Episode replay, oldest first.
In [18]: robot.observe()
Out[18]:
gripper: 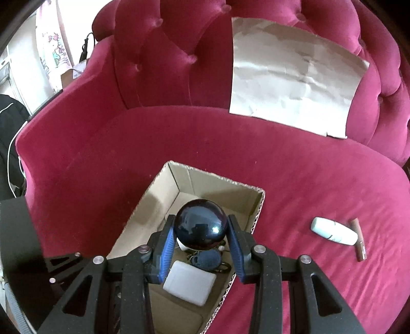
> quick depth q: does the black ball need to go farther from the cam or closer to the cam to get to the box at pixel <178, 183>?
farther
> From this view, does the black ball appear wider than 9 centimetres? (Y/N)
N
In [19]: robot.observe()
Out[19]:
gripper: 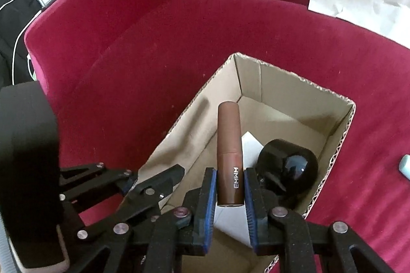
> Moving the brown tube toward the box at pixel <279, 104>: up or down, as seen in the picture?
up
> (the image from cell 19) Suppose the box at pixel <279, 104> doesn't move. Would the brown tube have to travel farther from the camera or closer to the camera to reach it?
farther
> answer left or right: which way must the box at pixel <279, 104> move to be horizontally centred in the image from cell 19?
left
